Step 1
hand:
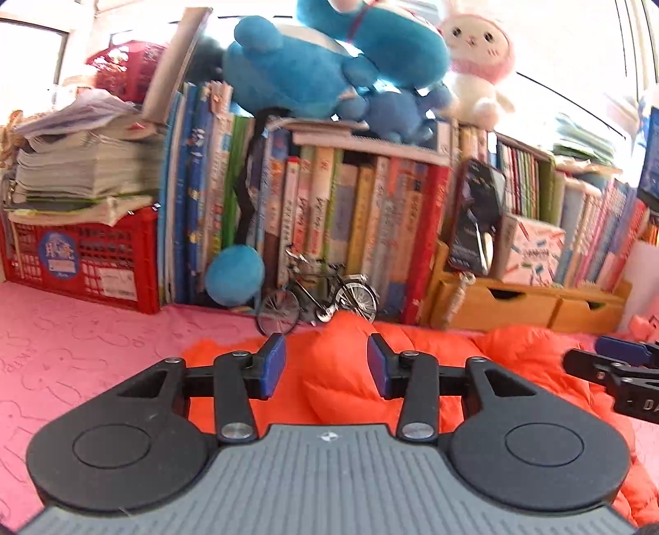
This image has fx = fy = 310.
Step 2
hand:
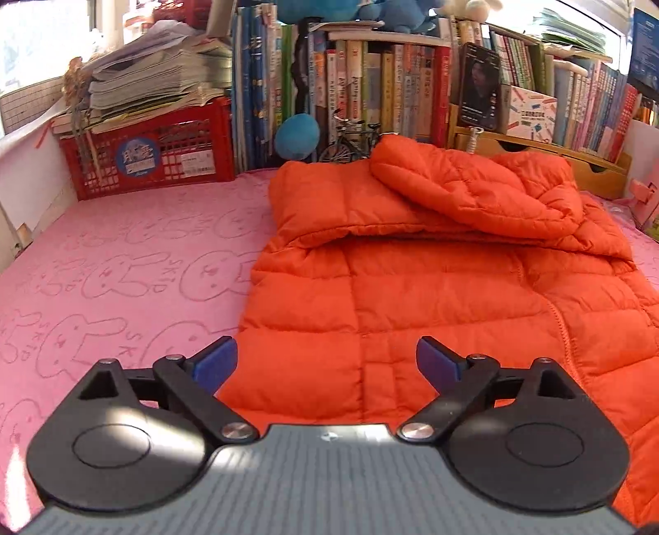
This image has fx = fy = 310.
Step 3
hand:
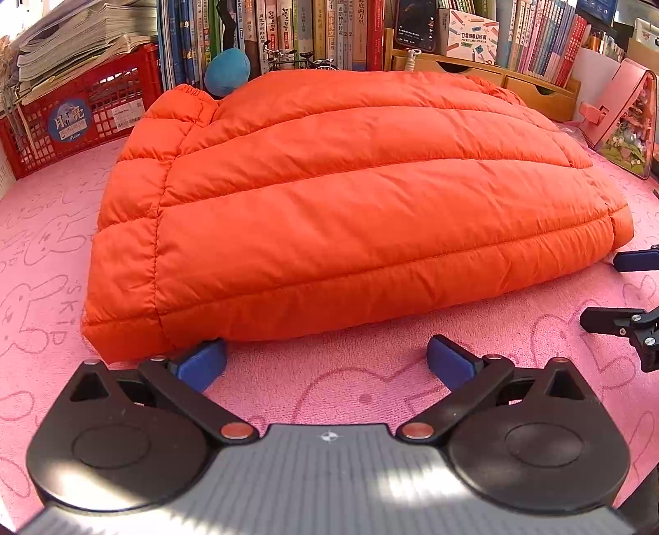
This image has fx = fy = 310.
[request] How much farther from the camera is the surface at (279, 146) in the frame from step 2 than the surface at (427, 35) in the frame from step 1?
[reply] 0.156 meters
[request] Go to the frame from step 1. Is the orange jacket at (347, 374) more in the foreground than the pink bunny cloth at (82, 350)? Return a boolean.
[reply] True
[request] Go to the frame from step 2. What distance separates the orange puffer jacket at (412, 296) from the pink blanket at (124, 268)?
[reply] 0.296 meters
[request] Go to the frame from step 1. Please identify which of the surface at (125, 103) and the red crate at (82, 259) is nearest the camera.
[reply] The surface at (125, 103)
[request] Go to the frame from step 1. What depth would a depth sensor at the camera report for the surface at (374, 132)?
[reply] 0.370 meters
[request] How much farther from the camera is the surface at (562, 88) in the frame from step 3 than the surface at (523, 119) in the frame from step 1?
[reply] 0.072 meters
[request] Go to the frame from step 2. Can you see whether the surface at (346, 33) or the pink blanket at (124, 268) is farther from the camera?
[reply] The surface at (346, 33)
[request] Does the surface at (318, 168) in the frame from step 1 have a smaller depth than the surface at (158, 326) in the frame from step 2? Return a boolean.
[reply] False
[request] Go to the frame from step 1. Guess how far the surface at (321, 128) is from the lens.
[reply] 0.356 meters
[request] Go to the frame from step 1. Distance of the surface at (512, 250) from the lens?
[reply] 0.379 meters
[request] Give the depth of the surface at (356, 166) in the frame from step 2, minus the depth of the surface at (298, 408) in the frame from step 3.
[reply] 0.192 meters
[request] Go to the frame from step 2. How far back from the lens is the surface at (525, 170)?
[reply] 0.289 meters
